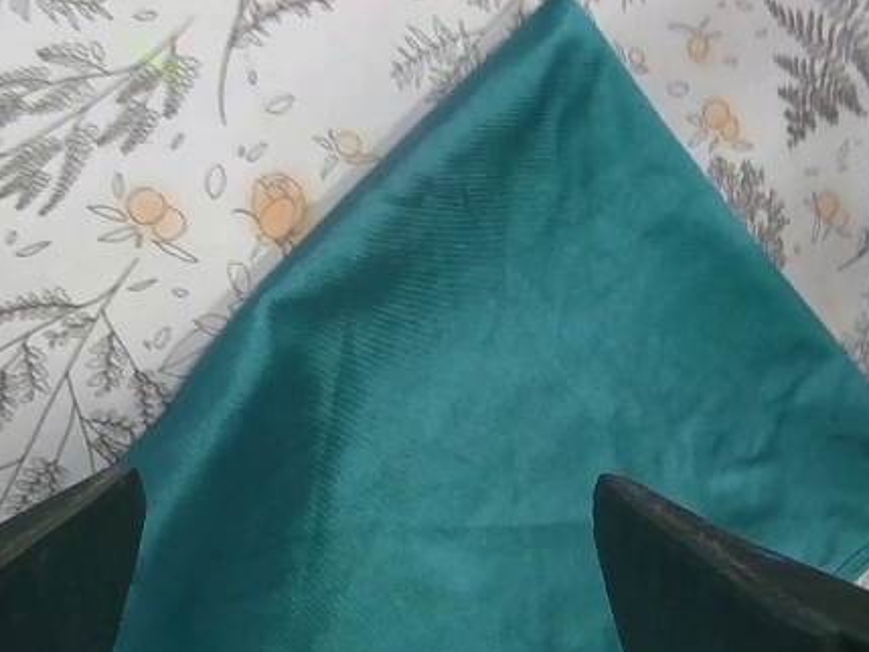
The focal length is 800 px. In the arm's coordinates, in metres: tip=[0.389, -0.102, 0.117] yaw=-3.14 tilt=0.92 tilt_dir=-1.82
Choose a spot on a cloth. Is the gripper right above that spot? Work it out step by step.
Cloth: at (535, 310)
Spot straight below the gripper: (278, 455)
Gap right in the picture ≈ 0.086 m
Gap up in the picture ≈ 0.045 m
Picture right, in the arm's axes = (cos(yaw), sin(yaw)) = (cos(-3.14), sin(-3.14)) = (-1.000, -0.002)
Picture up, in the arm's axes = (-sin(yaw), cos(yaw)) = (0.002, -1.000)
Move = gap right * picture right + gap up * picture up = 0.086 * (-1.000, -0.002) + 0.045 * (0.002, -1.000) = (-0.086, -0.045) m
New position = tip + move = (0.389, -0.102) + (-0.086, -0.045) = (0.303, -0.147) m
Length of the move = sqrt((-0.086)^2 + (-0.045)^2) = 0.097 m
Lined up (within 0.02 m)? 0.097 >= 0.02, so no
